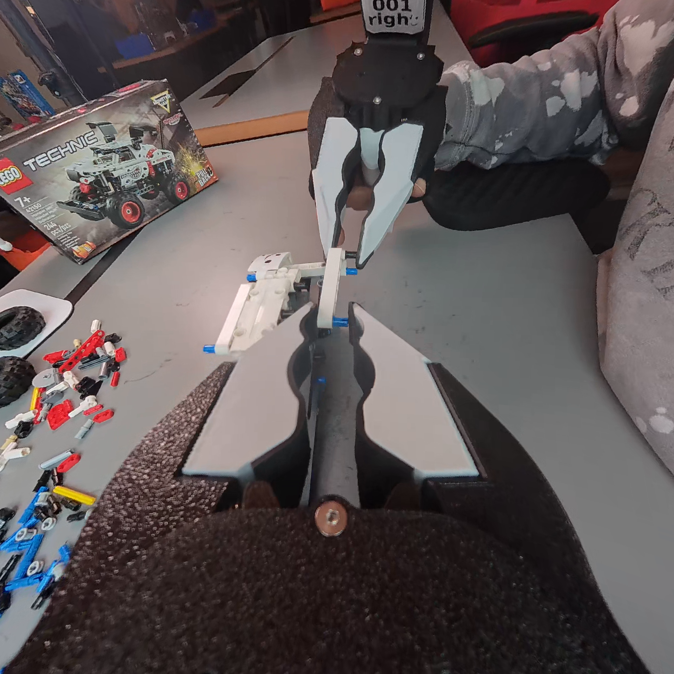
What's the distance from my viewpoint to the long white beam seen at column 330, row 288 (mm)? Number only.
152

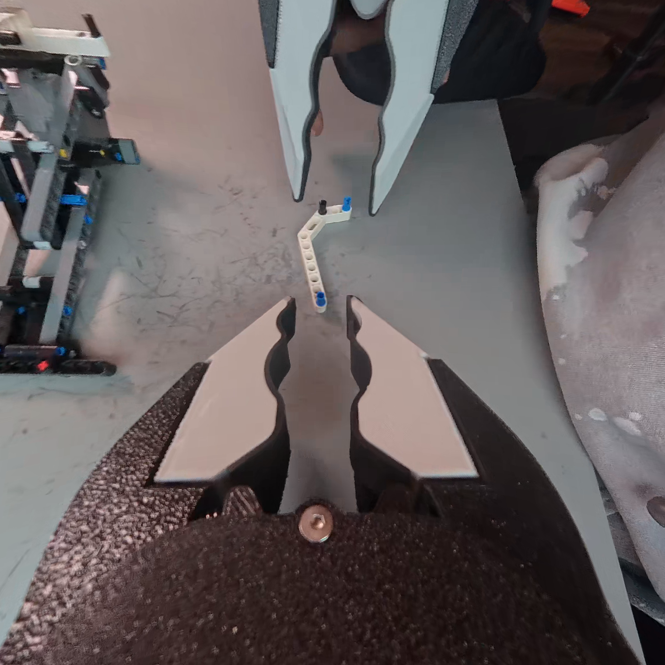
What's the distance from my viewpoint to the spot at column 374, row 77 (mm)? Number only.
237

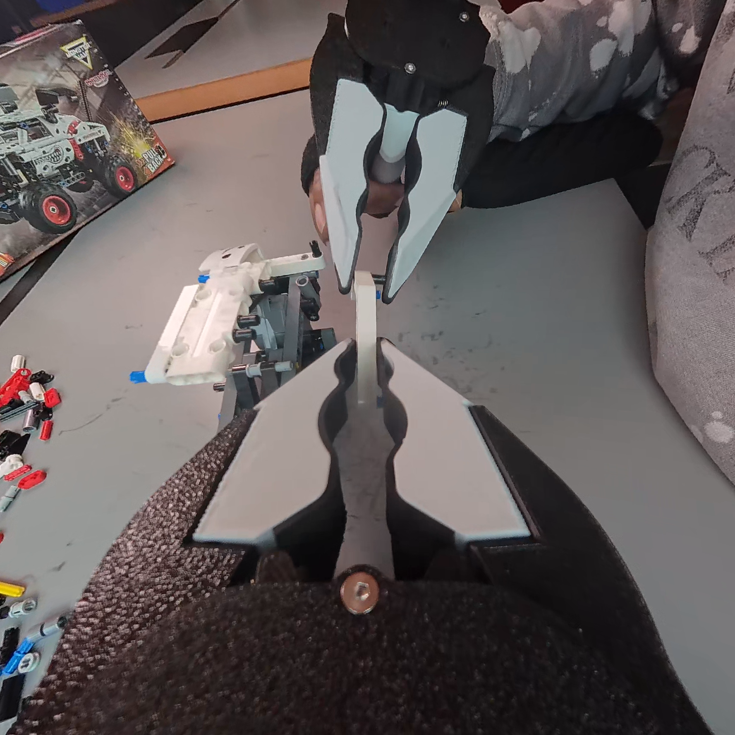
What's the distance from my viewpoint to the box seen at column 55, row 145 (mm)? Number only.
384

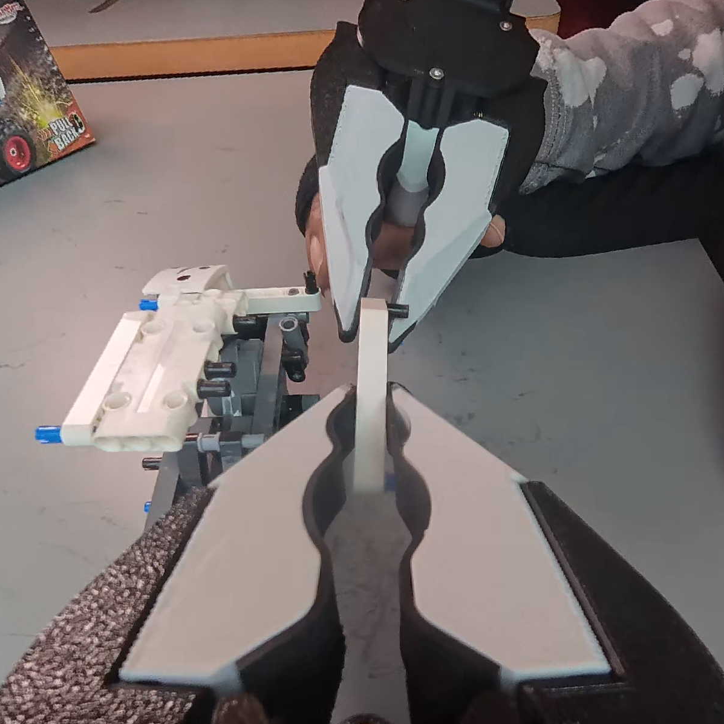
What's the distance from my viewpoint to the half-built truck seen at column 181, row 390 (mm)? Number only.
139

